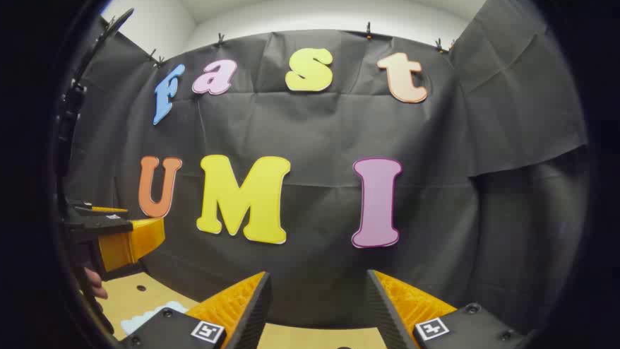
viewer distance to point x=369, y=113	0.772 metres
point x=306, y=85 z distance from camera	0.814 metres
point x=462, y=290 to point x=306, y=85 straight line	1.075 metres
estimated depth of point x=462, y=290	0.636 metres
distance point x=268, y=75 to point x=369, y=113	0.422 metres
